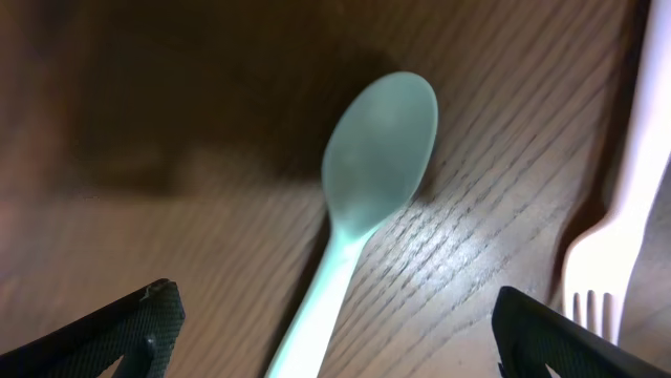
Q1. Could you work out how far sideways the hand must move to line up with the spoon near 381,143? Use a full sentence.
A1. The left-right offset of the spoon near 381,143 with respect to the end effector is 15 mm right.

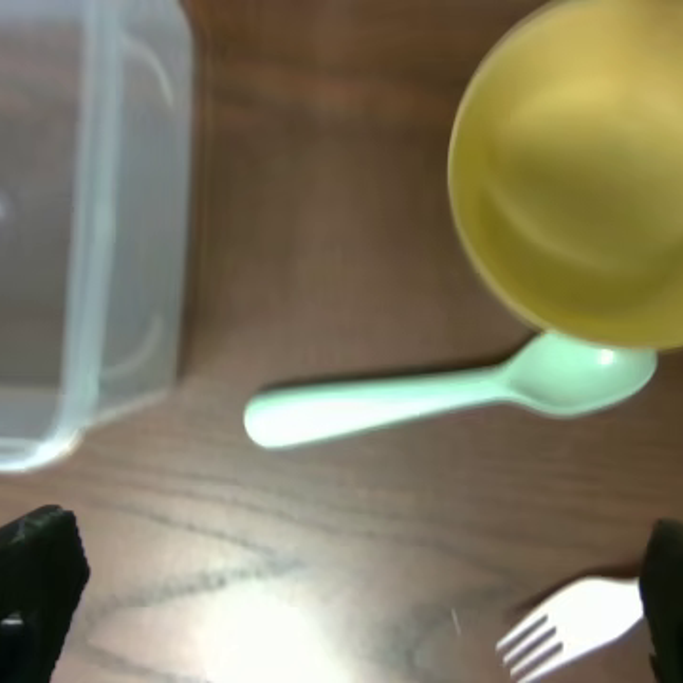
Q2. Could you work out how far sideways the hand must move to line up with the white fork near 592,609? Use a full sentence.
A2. The left-right offset of the white fork near 592,609 with respect to the end effector is 93 mm right.

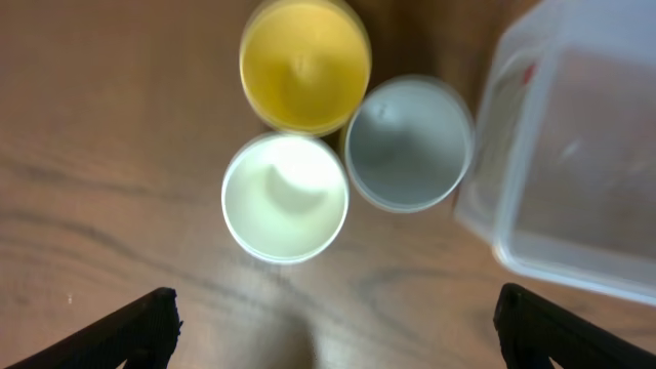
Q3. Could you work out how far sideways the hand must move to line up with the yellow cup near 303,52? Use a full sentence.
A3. The left-right offset of the yellow cup near 303,52 with respect to the end effector is 20 mm left.

